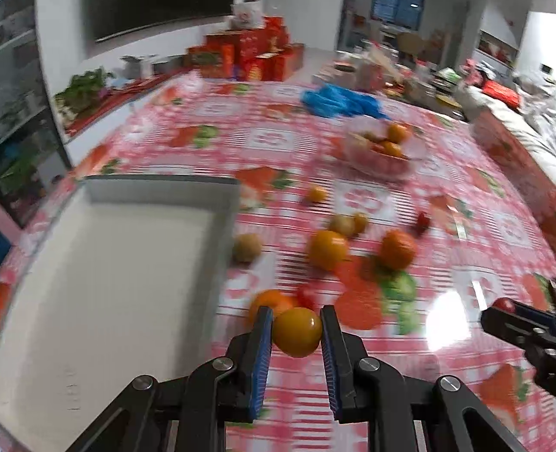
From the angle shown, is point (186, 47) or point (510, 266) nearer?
point (510, 266)

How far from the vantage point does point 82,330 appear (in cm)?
17.4

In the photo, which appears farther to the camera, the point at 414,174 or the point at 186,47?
the point at 186,47

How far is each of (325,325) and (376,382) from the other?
3.8 centimetres

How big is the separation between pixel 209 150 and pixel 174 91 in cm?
26.4

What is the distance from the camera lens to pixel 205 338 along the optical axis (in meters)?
0.172

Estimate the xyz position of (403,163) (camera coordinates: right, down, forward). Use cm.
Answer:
(15.1, -7.9, 29.2)

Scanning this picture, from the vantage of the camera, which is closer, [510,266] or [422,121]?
[510,266]

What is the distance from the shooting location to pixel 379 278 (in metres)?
0.229

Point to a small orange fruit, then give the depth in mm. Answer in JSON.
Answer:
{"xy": [297, 331], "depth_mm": 106}

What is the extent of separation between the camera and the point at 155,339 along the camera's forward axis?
0.179 metres

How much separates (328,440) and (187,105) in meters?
0.590

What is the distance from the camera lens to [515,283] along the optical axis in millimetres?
222

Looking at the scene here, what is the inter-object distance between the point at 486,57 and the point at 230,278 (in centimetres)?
495.5

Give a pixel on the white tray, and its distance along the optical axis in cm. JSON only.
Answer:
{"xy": [100, 295], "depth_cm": 20.0}

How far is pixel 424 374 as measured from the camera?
16.5 cm

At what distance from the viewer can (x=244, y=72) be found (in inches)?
77.63

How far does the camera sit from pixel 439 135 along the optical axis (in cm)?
48.2

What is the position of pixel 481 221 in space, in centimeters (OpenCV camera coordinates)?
(28.6, -1.2, 29.5)
